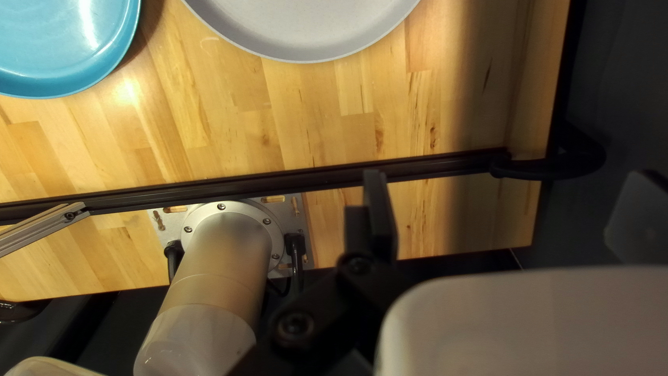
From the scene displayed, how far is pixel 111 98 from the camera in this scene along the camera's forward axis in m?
0.42

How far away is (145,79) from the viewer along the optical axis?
410mm

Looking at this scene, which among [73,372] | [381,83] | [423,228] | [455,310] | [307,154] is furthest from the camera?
[423,228]

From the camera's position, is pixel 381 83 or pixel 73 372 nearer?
pixel 73 372

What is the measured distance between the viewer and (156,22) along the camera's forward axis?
0.38 meters

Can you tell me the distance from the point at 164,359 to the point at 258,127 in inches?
9.46

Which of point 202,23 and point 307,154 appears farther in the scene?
point 307,154

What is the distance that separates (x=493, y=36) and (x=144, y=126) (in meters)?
0.37

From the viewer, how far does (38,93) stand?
0.39m

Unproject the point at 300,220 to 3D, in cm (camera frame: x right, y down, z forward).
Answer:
(-4.2, 4.0, 50.1)

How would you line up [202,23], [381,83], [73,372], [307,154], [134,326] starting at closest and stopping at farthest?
1. [73,372]
2. [202,23]
3. [381,83]
4. [307,154]
5. [134,326]

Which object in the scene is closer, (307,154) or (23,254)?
(307,154)

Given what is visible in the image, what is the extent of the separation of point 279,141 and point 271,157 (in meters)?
0.02

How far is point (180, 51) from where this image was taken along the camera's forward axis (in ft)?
1.30

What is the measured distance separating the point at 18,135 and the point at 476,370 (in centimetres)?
52.9

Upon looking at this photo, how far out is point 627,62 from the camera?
1.446 feet

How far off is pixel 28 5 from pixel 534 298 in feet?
1.54

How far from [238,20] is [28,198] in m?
0.34

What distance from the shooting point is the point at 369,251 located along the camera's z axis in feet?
0.35

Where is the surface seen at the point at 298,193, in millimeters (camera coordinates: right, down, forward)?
(-40, 6, 468)

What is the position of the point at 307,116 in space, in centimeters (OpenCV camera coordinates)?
(-2.9, -7.6, 43.4)

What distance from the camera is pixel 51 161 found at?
0.46 meters

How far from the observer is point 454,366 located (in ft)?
0.21
